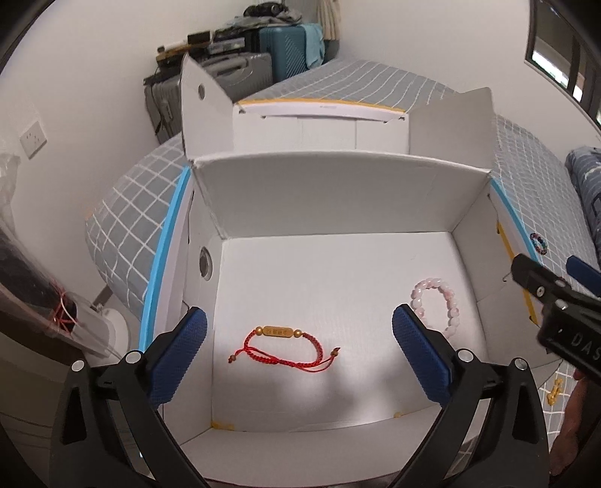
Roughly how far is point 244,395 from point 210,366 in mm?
44

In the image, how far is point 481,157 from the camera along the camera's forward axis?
212mm

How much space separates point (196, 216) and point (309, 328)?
15.5cm

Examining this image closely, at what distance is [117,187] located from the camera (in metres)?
0.36

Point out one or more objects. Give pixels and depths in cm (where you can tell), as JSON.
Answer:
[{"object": "pink bead bracelet", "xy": [436, 306]}, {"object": "open white cardboard box", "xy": [338, 195], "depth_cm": 23.2}, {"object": "red cord bracelet", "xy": [286, 347]}]

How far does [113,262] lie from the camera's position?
0.904 feet

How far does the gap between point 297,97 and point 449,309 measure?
2.260ft

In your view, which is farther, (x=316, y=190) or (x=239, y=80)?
(x=239, y=80)

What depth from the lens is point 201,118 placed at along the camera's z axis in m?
0.21

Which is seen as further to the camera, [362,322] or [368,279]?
[368,279]

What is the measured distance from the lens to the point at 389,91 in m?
0.71

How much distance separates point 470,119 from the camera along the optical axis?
216mm

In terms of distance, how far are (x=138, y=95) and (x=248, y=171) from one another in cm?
78.2

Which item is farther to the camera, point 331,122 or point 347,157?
point 331,122

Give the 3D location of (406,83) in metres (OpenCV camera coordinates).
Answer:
(0.474, -0.718, 0.748)

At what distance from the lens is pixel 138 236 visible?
28.6 centimetres

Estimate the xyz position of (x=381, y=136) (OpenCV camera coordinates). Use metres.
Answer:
(0.161, -0.215, 0.394)

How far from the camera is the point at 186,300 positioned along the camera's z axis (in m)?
0.17
